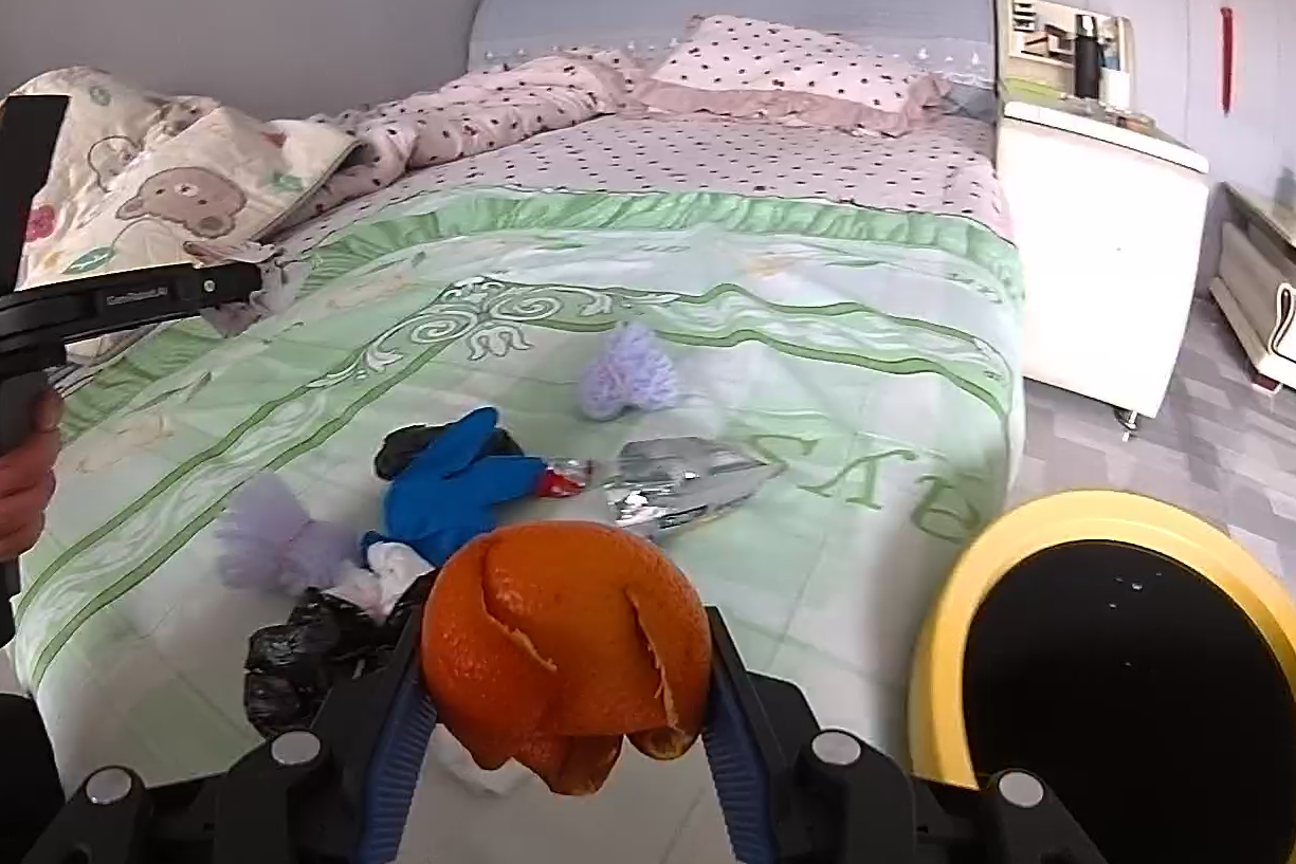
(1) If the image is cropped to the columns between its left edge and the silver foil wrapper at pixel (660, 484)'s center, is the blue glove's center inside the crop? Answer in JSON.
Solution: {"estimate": "yes"}
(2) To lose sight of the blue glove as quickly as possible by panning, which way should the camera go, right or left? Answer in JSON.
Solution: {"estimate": "right"}
